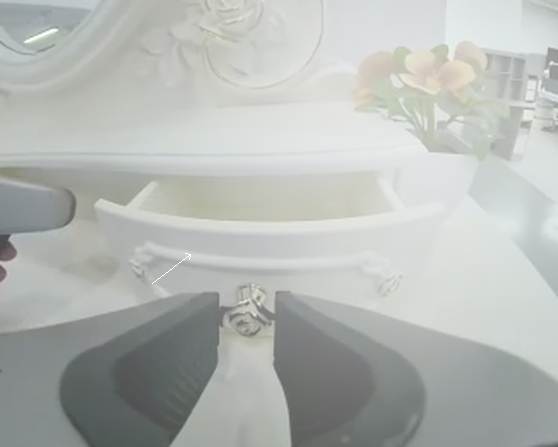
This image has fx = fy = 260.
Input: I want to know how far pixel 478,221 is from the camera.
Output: ~22.1 cm
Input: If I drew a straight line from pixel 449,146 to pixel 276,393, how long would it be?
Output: ~20.6 cm
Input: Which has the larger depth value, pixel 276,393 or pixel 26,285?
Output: pixel 26,285
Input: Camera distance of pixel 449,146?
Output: ~18.5 cm
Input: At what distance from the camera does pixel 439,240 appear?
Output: ~20.6 cm
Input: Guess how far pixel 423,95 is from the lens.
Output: ~15.5 cm
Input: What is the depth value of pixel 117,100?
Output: ~23.5 cm
